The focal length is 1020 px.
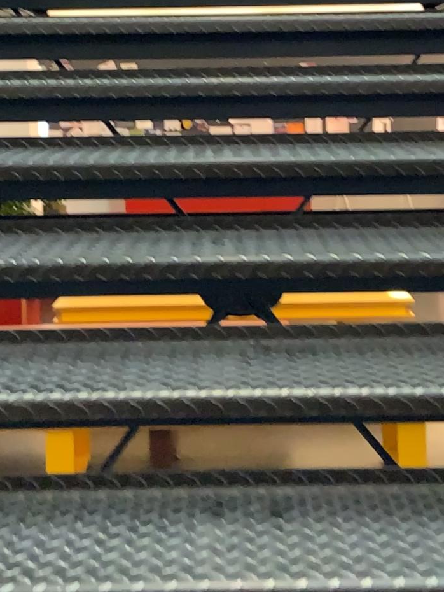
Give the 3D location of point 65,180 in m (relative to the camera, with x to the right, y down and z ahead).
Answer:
(-0.34, -0.25, 2.19)

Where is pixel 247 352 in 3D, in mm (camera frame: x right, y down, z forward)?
(45, 99, 1850)

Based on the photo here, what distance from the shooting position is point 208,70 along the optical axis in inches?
101

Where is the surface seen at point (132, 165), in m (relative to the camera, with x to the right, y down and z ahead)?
(-0.20, -0.29, 2.23)

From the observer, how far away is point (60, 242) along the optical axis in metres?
2.03

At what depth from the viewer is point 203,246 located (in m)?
1.99

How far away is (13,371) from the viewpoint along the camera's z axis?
1762 mm

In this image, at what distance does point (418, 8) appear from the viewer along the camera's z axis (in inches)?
117

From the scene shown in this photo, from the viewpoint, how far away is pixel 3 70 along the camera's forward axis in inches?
99.2

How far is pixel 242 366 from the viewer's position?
1.80 metres

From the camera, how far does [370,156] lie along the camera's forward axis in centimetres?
225

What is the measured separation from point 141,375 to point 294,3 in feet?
5.42

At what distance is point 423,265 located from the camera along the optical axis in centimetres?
194
